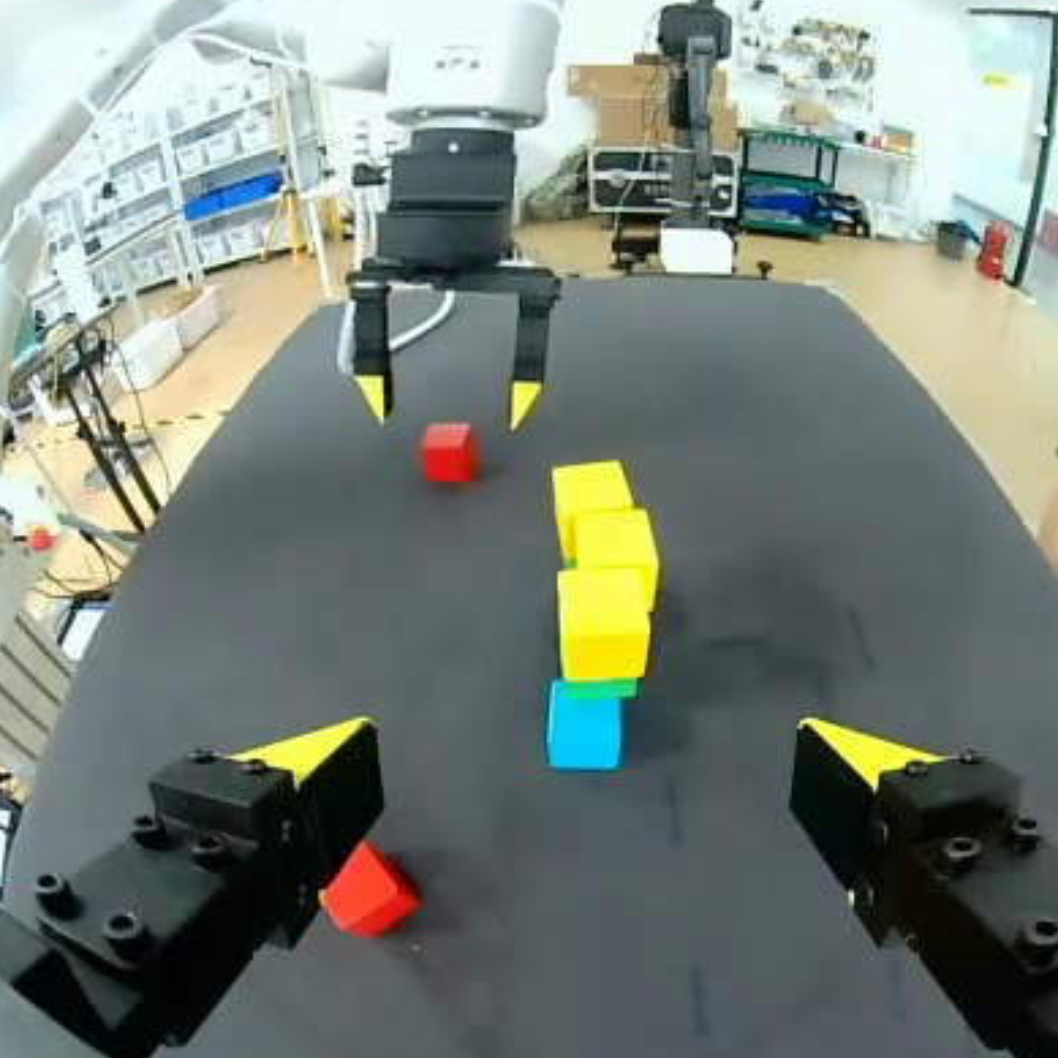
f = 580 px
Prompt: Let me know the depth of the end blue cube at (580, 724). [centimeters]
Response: 22.9cm

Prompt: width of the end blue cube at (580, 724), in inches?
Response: 1.2in

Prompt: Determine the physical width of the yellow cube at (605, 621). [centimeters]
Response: 2.9cm

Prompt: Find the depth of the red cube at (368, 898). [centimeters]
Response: 16.7cm

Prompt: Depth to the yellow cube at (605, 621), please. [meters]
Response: 0.193m

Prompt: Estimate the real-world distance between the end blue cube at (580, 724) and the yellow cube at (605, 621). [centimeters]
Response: 6.2cm

